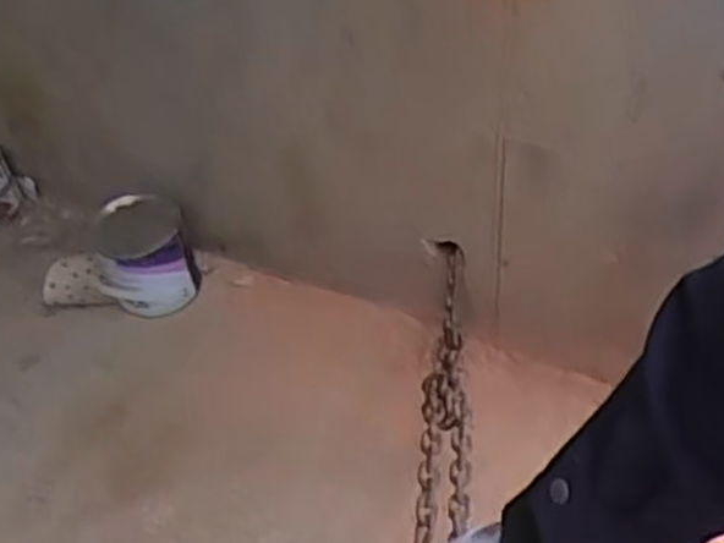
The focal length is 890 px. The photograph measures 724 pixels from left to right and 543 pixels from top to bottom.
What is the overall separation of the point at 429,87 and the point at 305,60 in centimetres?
17.4

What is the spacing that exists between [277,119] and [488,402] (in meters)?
0.538

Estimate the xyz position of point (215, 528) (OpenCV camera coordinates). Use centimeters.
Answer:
(-20.3, 35.9, 125.4)

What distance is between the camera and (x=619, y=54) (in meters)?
1.098

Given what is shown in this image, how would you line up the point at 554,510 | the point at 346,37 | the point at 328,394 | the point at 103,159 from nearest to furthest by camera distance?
the point at 554,510
the point at 346,37
the point at 328,394
the point at 103,159

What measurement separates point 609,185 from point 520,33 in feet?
0.703

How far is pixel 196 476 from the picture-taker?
1327 mm

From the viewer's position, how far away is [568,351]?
1.355 metres

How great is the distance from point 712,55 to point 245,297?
2.929 ft

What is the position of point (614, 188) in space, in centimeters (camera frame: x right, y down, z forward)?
(31.2, -10.2, 109.2)

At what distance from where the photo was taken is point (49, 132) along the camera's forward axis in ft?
5.347

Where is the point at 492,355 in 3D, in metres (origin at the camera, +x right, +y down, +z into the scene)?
(0.207, 0.133, 1.413)

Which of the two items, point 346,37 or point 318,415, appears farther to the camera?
point 318,415

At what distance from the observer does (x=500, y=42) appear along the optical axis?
1.074 metres

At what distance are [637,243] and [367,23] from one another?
1.469ft

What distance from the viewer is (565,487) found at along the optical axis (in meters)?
0.497

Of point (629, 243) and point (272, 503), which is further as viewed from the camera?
point (272, 503)

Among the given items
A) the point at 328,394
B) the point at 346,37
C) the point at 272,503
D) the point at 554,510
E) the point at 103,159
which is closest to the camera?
the point at 554,510

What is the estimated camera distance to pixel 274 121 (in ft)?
4.456

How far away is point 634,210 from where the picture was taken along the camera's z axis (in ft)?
3.648

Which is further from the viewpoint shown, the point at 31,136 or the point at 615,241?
the point at 31,136

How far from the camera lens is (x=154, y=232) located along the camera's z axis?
1550 mm

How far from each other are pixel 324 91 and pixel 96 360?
0.625 metres
